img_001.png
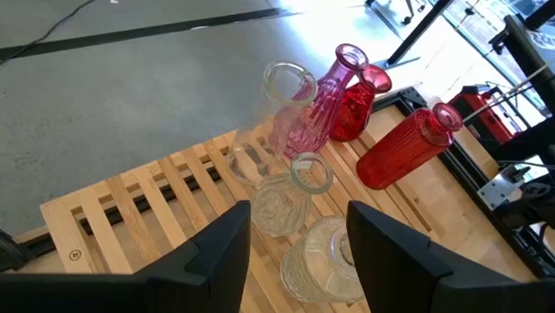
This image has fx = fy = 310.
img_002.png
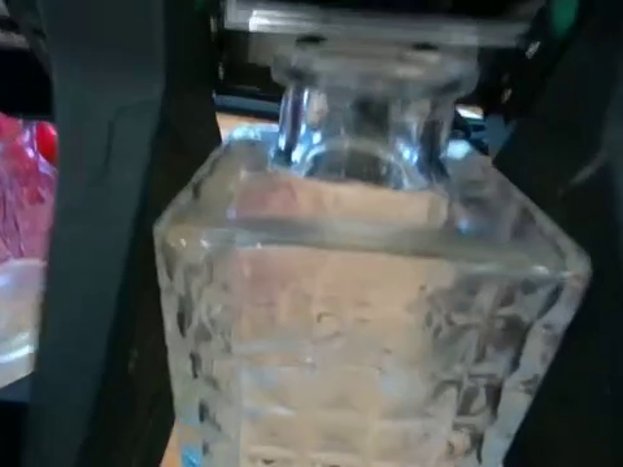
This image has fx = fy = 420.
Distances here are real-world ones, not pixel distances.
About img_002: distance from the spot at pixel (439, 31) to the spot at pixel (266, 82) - 0.1 feet
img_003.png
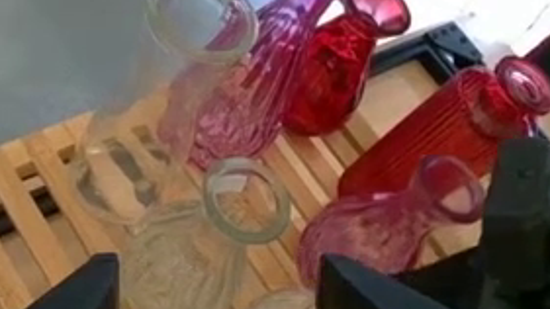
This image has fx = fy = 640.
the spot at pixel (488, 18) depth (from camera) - 8.5 feet
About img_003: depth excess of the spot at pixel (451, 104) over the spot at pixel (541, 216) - 0.4 feet
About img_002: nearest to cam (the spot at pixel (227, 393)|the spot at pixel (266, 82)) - the spot at pixel (227, 393)
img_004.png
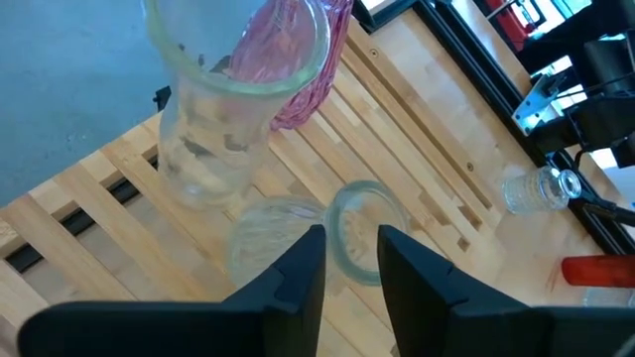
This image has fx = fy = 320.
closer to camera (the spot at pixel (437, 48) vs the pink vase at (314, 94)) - the pink vase at (314, 94)
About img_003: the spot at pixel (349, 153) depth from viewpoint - 1.5 feet
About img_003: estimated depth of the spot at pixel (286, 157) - 1.4 feet
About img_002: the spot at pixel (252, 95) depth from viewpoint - 0.3 feet
